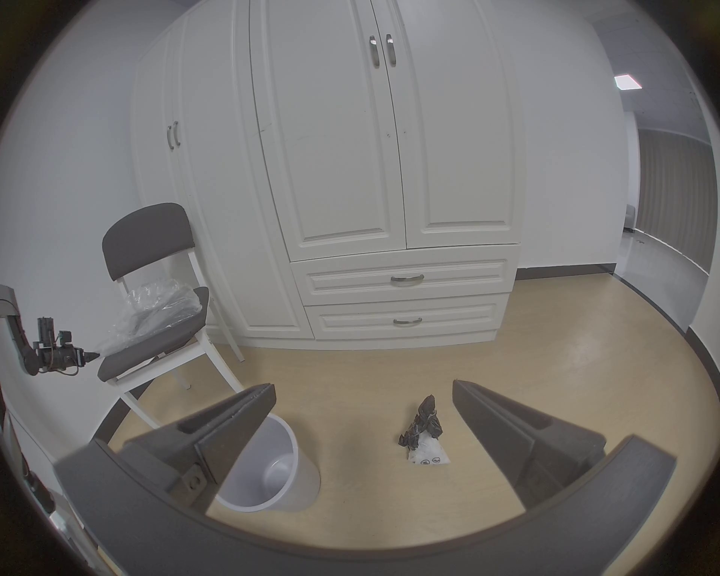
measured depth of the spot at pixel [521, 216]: 49 cm
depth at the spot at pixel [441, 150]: 44 cm
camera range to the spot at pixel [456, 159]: 45 cm
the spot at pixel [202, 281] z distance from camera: 64 cm
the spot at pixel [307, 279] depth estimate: 69 cm
